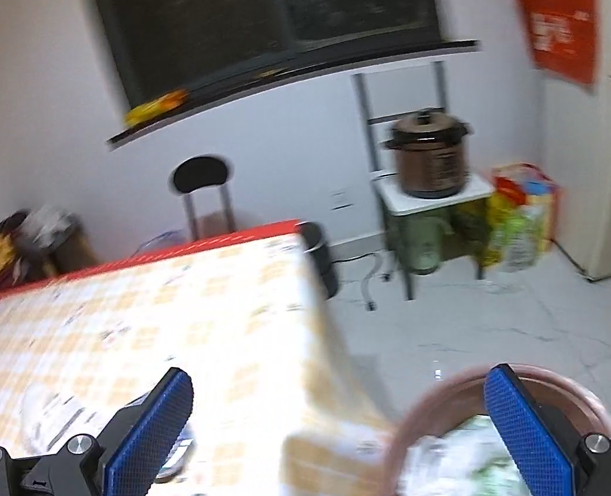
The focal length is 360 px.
Give me the depth of the spot at <232, 10>. In metres, please. Return JSON.
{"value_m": 1.23}

how far away is the spot at <268, 48> from the camera in this shot
In metres, please. Return JSON.
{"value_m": 1.33}

what depth is the spot at <235, 16> at
In metres, please. Return JSON.
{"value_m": 1.24}

Please estimate how far the pink bin at <455, 402> lies from the floor at <601, 333>. In metres, please. Return JSON.
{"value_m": 1.11}

